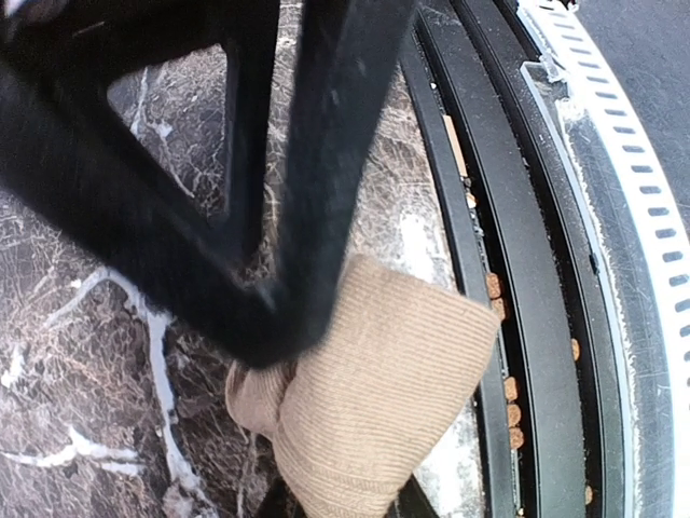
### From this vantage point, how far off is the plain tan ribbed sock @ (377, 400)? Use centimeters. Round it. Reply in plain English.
From the viewpoint of this photo, the plain tan ribbed sock @ (377, 400) is 6 cm away.

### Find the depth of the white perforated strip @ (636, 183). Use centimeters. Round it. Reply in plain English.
The white perforated strip @ (636, 183) lies at roughly 13 cm from the camera.

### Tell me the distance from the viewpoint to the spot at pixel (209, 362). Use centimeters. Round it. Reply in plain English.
The depth of the spot at pixel (209, 362) is 11 cm.

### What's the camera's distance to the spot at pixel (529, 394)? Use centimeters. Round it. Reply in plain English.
The distance from the camera to the spot at pixel (529, 394) is 10 cm.

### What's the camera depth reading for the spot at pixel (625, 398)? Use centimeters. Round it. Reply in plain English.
The camera's distance to the spot at pixel (625, 398) comes out to 10 cm.

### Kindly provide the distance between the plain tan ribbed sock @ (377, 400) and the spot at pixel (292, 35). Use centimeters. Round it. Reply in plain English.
The real-world distance between the plain tan ribbed sock @ (377, 400) and the spot at pixel (292, 35) is approximately 16 cm.

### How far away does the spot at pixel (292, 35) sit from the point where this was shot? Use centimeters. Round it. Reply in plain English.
The picture puts the spot at pixel (292, 35) at a depth of 15 cm.

